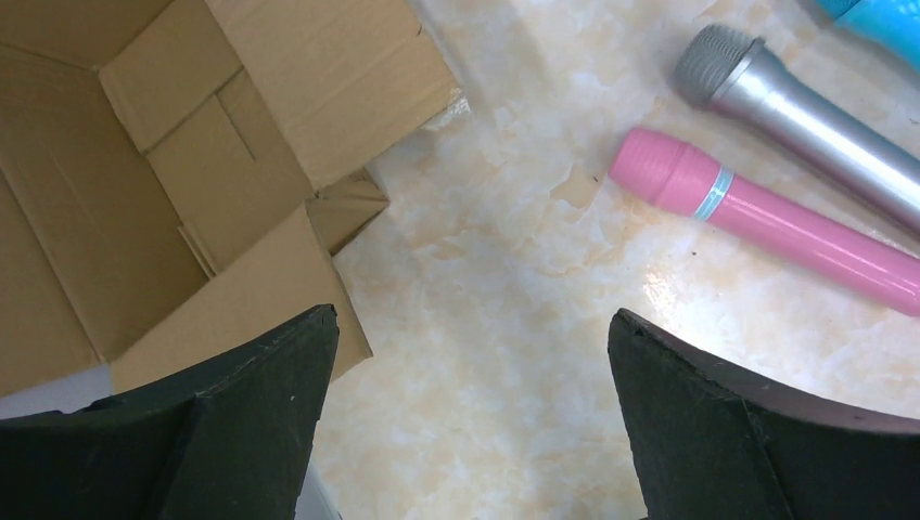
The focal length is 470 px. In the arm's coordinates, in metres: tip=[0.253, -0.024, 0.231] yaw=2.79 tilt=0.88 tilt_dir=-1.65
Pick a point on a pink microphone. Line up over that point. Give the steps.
Pink microphone: at (665, 170)
Going straight down, the gripper lands at: (557, 276)
Offset right in the image ≈ 0.072 m
Offset up in the image ≈ 0.071 m
Image right, in the arm's axes = (cos(yaw), sin(yaw)) = (cos(2.79), sin(2.79)) = (-0.939, 0.344)
Image up, in the arm's axes = (-sin(yaw), cos(yaw)) = (-0.344, -0.939)
Move = offset right × image right + offset up × image up = 0.072 × (-0.939, 0.344) + 0.071 × (-0.344, -0.939) = (-0.092, -0.042) m
Target = tip + move = (0.253, -0.024) + (-0.092, -0.042) = (0.161, -0.066) m
Length of the move = √((-0.092)² + (-0.042)²) = 0.101 m
Already lined up (within 0.02 m)? 0.101 ≥ 0.02, so no
